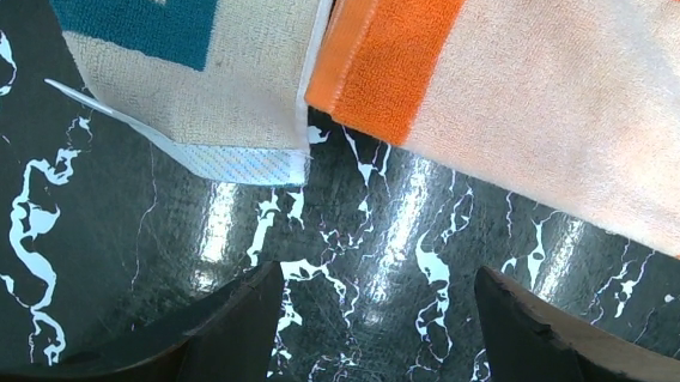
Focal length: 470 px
What is the distance between the camera and the cloth at pixel x=572, y=65 in centimetres? Digits only.
23.0
Does the cloth at pixel x=572, y=65 appear on the left or right relative to the tool tip?
right
